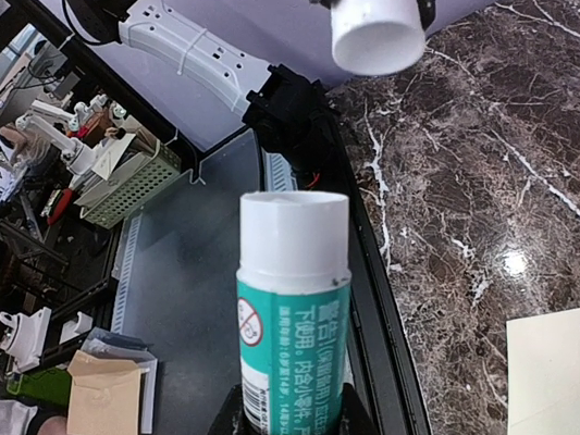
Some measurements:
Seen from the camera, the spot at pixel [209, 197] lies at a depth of 64.3 cm.
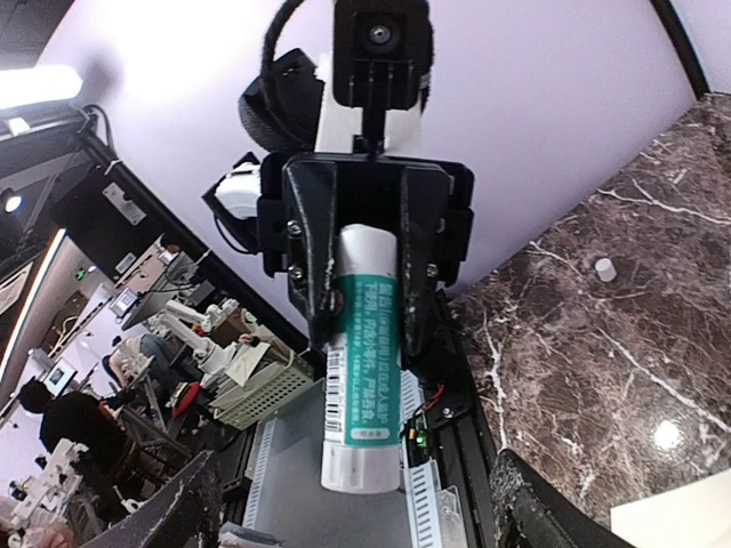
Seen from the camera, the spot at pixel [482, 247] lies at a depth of 69.8 cm.
